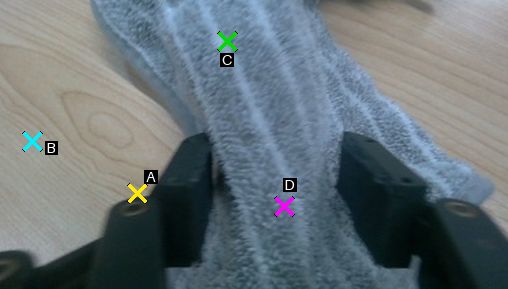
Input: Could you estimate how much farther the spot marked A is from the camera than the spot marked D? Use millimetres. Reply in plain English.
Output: The distance from the camera to the spot marked A exceeds that to the spot marked D by 40 mm.
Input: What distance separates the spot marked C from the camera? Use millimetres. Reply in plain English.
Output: The photo places the spot marked C at a depth of 96 mm.
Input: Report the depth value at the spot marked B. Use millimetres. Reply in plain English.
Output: The z-distance from the camera to the spot marked B is 134 mm.
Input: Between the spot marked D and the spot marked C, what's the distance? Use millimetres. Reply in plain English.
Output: The distance from the spot marked D to the spot marked C is 55 mm.
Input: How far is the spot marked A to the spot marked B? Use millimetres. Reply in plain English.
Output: The spot marked A and the spot marked B are 56 mm apart.
